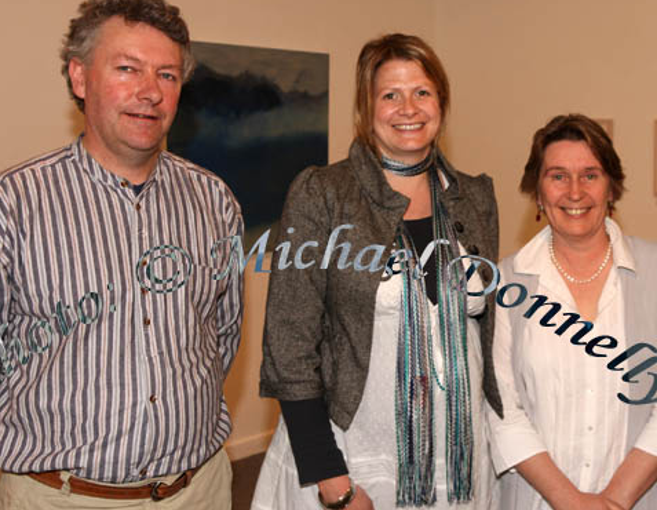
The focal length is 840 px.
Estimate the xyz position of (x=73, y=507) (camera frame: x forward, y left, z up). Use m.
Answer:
(1.82, 0.55, -0.55)

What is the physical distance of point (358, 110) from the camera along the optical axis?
202 cm

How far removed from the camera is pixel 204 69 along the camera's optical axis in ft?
13.3

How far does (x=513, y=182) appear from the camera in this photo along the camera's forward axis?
5078 millimetres

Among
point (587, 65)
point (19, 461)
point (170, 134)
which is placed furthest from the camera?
point (587, 65)

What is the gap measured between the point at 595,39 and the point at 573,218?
3032mm

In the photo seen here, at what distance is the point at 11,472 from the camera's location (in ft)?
5.91

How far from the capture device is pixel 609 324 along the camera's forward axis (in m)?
1.94

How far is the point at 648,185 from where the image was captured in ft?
14.9

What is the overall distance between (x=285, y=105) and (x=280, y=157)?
0.28m

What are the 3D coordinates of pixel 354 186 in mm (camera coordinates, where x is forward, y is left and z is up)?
(1914, -60, 156)

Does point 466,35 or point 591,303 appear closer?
point 591,303

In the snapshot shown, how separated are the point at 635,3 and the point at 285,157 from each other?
2.05 metres

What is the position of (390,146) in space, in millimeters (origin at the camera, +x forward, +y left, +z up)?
(1944, -144, 252)

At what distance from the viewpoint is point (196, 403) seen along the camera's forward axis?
1.90 meters

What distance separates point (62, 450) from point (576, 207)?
4.20ft

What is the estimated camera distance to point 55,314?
178 cm

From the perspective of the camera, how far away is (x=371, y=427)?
6.18 ft

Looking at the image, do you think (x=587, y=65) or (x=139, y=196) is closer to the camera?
(x=139, y=196)

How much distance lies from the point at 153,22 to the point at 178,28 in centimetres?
7

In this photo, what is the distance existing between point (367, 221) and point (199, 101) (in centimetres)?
240

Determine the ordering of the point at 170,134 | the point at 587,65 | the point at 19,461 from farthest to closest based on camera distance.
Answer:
the point at 587,65 → the point at 170,134 → the point at 19,461
